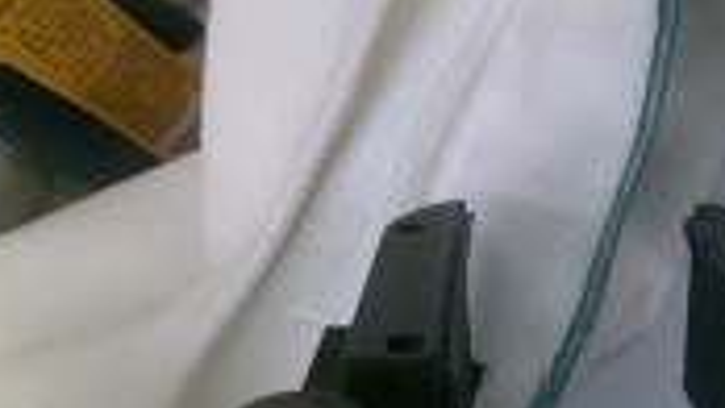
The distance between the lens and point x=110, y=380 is 6.2 in.
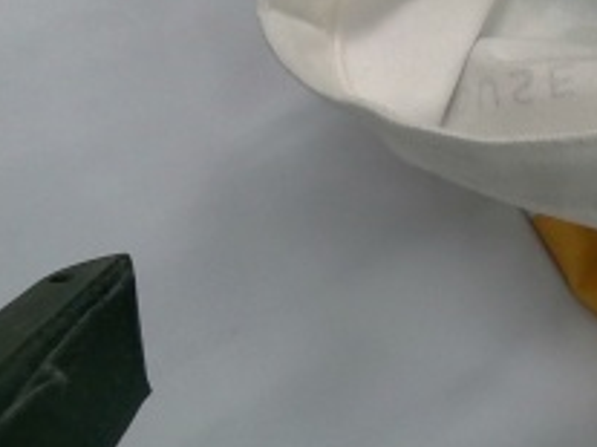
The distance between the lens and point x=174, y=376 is 6.9 in.
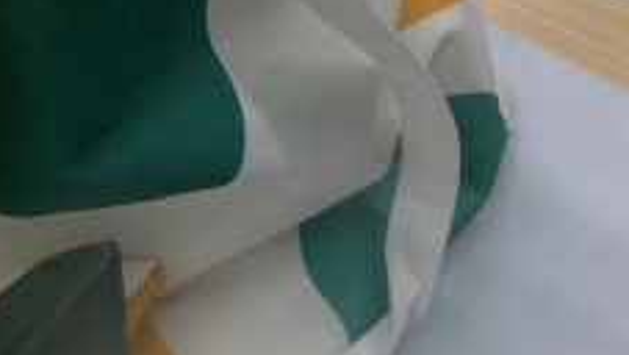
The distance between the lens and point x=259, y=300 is 10.0 in.
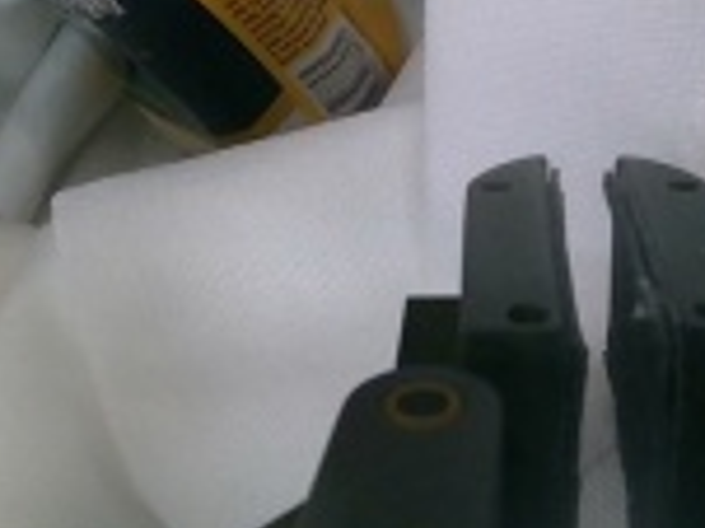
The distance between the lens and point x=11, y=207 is 8.8 in.
